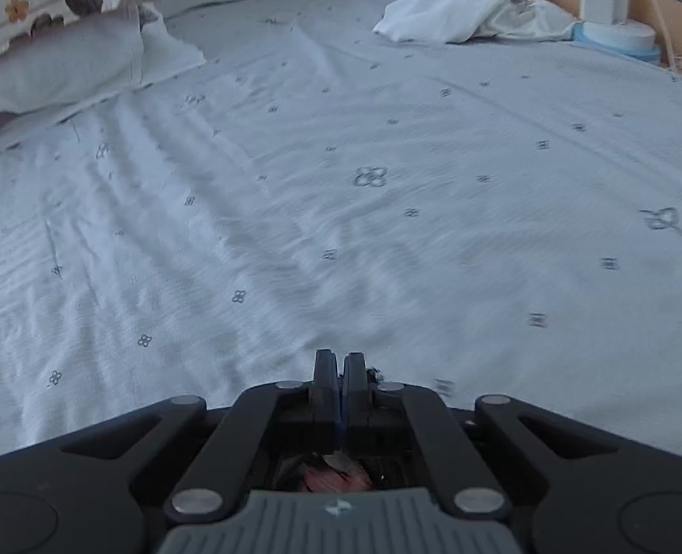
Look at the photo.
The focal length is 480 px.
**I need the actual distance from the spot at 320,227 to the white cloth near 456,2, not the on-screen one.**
About 53.3 centimetres.

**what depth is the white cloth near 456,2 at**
That's 69.3 centimetres.

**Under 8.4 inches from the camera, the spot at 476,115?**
no

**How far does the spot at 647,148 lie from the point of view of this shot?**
42.1 centimetres, roughly.

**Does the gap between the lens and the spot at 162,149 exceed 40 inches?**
no

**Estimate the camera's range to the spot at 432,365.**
Roughly 30.6 centimetres.

